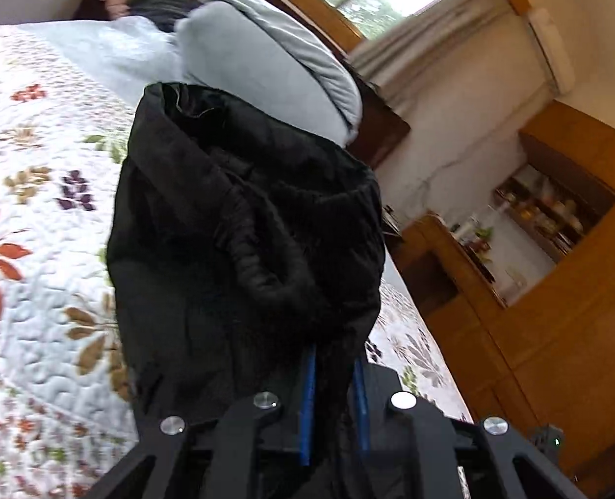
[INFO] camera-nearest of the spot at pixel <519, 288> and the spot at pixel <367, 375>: the spot at pixel <367, 375>
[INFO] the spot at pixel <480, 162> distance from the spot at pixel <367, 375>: 3.34 metres
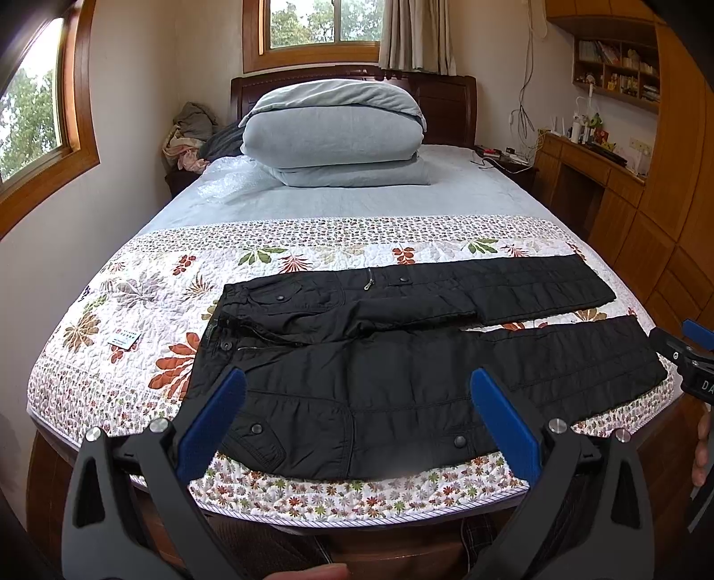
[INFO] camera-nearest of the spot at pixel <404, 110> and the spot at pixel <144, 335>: the spot at pixel <144, 335>
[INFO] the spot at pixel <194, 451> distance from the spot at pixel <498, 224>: 1.04 metres
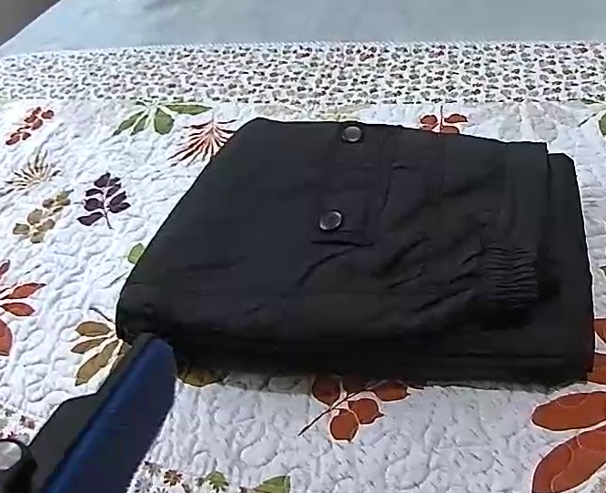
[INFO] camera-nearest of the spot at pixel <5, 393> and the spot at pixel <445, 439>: the spot at pixel <445, 439>
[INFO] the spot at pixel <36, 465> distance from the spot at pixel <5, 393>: 0.45 metres
